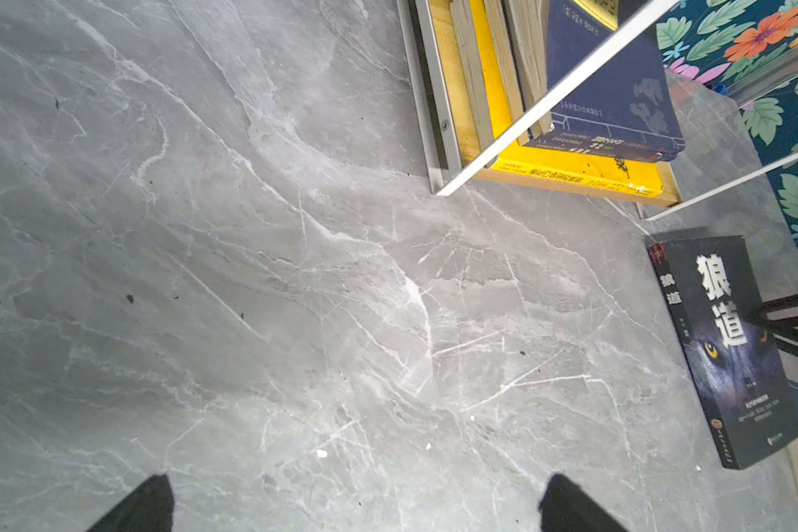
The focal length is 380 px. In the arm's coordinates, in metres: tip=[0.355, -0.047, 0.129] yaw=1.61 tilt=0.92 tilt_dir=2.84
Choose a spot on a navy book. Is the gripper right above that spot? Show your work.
Navy book: at (615, 112)
Where the gripper would land: (263, 474)
Error right in the picture ≈ 0.233 m
Error up in the picture ≈ 0.234 m
Picture right, in the arm's axes = (cos(yaw), sin(yaw)) = (cos(1.61), sin(1.61)) = (-0.039, 0.999)
Picture up, in the arm's axes = (-sin(yaw), cos(yaw)) = (-0.999, -0.039)
Move = error right · picture right + error up · picture up = 0.233 · (-0.039, 0.999) + 0.234 · (-0.999, -0.039) = (-0.243, 0.224) m
New position = tip + move = (0.355, -0.047) + (-0.243, 0.224) = (0.112, 0.177) m
Length of the move = √((-0.243)² + 0.224²) = 0.330 m
Lined up (within 0.02 m)? 0.330 ≥ 0.02, so no
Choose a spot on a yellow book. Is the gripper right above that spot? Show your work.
Yellow book: at (574, 168)
Where the gripper would land: (263, 474)
Error right in the picture ≈ 0.215 m
Error up in the picture ≈ 0.201 m
Picture right, in the arm's axes = (cos(yaw), sin(yaw)) = (cos(1.61), sin(1.61)) = (-0.039, 0.999)
Picture up, in the arm's axes = (-sin(yaw), cos(yaw)) = (-0.999, -0.039)
Move = error right · picture right + error up · picture up = 0.215 · (-0.039, 0.999) + 0.201 · (-0.999, -0.039) = (-0.209, 0.207) m
New position = tip + move = (0.355, -0.047) + (-0.209, 0.207) = (0.146, 0.160) m
Length of the move = √((-0.209)² + 0.207²) = 0.294 m
Lined up (within 0.02 m)? 0.294 ≥ 0.02, so no
